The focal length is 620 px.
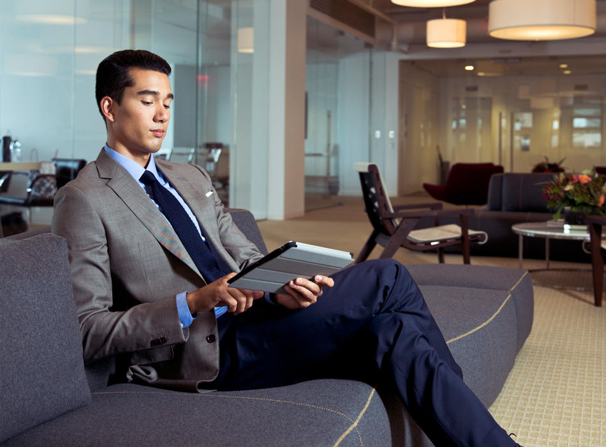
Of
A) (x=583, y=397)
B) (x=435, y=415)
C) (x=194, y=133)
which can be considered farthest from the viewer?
(x=194, y=133)

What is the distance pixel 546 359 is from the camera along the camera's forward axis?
3.01 m

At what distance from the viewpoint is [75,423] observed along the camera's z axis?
1251 millimetres

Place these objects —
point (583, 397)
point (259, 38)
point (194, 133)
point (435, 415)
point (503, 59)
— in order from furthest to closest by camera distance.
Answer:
point (503, 59), point (259, 38), point (194, 133), point (583, 397), point (435, 415)

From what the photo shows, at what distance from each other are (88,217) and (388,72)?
12339mm

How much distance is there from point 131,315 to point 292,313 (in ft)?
1.35

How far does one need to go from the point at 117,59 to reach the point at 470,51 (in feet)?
40.2

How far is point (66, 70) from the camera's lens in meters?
5.29

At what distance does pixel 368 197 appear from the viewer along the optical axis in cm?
480

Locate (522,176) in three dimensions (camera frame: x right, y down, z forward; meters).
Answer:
(2.28, -0.49, 6.45)

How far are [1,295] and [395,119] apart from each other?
12500 millimetres

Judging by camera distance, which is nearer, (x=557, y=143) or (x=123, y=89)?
(x=123, y=89)

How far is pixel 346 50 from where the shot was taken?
469 inches

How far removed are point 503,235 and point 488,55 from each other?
7.95 m

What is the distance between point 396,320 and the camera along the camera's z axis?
1.55 meters

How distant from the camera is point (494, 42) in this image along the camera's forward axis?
40.8 feet

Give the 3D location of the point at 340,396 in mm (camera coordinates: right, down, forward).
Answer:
(86, 398, 1430)

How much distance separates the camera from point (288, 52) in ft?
28.7

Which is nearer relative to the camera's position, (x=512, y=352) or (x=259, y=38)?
(x=512, y=352)

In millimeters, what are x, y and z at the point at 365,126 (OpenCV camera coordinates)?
(1309, -2027, 12977)

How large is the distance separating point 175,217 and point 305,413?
66cm

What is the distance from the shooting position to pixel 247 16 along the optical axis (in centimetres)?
818

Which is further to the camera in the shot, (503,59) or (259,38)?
(503,59)
